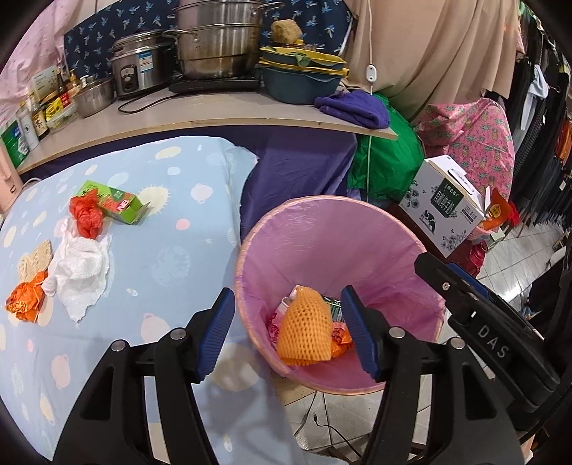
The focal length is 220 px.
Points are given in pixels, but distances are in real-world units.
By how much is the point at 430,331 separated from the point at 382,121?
46.9cm

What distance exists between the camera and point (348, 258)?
1.121 ft

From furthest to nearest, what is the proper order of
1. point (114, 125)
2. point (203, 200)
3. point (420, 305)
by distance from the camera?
1. point (114, 125)
2. point (203, 200)
3. point (420, 305)

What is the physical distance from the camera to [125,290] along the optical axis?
19.8cm

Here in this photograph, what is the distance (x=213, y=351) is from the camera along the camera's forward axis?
7.7cm

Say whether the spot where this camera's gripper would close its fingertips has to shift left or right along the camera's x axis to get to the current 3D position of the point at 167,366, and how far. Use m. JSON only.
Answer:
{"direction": "left", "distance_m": 0.039}

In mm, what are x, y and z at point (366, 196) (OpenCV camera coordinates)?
(291, -132, 760)

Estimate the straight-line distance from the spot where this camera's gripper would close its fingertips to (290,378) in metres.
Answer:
0.089

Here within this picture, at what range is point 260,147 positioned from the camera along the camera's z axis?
22.68 inches

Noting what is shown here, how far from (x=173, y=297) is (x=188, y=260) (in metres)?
0.050

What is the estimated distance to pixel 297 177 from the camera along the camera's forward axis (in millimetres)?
683

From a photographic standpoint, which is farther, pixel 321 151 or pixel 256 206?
pixel 256 206

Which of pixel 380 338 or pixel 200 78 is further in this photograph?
pixel 200 78

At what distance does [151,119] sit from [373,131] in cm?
54.0

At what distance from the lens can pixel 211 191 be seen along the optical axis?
31.8 centimetres

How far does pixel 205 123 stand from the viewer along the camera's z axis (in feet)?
1.347

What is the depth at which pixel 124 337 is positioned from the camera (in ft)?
0.545

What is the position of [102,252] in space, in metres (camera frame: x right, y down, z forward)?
(-0.250, 0.027, 0.219)

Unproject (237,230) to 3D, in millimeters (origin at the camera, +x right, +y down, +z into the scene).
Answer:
(-67, -3, 294)

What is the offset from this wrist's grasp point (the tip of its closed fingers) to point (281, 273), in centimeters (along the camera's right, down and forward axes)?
(-0.7, 2.6, 18.9)

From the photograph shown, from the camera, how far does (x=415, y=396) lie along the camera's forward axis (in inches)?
1.61

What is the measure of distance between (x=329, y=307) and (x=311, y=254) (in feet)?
0.289

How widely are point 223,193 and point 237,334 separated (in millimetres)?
208

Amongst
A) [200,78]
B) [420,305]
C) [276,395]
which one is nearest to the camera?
[276,395]

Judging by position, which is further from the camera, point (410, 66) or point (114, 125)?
point (410, 66)

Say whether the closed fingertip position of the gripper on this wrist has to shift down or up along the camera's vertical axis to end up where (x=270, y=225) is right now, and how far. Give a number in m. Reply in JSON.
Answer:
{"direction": "up", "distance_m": 0.043}

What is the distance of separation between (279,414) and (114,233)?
0.998ft
